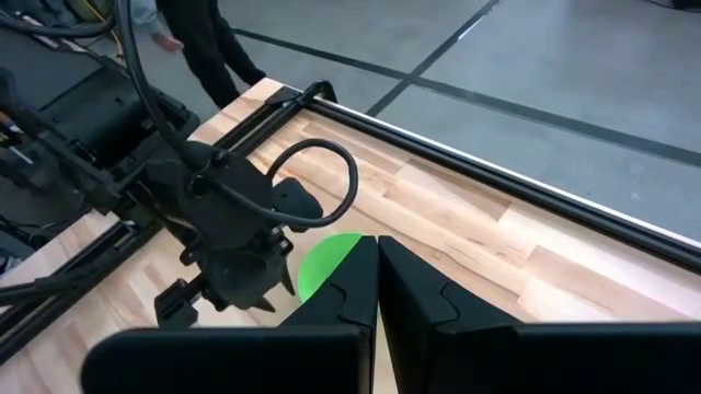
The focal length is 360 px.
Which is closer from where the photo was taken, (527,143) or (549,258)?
(549,258)

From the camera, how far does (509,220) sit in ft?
1.567

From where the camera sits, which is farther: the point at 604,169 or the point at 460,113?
the point at 460,113

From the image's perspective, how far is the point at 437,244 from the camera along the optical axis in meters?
0.480

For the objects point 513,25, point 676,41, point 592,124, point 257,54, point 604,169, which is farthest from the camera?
point 257,54

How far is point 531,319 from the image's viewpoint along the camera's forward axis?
1.297 ft

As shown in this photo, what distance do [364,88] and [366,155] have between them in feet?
5.667

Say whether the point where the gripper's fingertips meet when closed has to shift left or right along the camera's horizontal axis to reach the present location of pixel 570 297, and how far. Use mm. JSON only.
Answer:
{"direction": "right", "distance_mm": 239}

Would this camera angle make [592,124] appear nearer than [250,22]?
Yes

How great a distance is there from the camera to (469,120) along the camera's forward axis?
6.068 feet

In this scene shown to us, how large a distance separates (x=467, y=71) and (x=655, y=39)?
3.244 ft

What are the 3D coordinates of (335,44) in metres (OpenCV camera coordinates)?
(-0.103, -1.119, 2.664)

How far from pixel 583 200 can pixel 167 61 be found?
3.369 m

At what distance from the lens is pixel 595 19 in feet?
7.083

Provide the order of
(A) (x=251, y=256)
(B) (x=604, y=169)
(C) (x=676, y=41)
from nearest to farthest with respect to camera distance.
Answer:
(A) (x=251, y=256), (B) (x=604, y=169), (C) (x=676, y=41)

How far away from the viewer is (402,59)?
7.647ft

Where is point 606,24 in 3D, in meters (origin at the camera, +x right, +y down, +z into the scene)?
(1.523, -1.005, 2.097)

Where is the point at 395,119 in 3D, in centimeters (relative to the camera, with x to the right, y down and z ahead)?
(25.7, -41.1, 198.0)

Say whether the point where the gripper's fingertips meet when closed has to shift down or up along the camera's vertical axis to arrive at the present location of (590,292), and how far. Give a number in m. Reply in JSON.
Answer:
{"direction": "down", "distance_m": 0.092}

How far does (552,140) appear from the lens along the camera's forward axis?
5.414 feet

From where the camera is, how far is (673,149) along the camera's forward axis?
1.475 metres

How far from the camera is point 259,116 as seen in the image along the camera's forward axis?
733 millimetres

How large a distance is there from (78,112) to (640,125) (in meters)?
2.027

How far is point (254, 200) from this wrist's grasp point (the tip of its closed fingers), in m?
0.165

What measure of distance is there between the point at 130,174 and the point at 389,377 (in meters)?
0.326

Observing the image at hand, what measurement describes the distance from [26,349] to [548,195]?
777 millimetres

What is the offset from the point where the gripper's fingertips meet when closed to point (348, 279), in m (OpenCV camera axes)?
(-0.011, 0.000, -0.033)
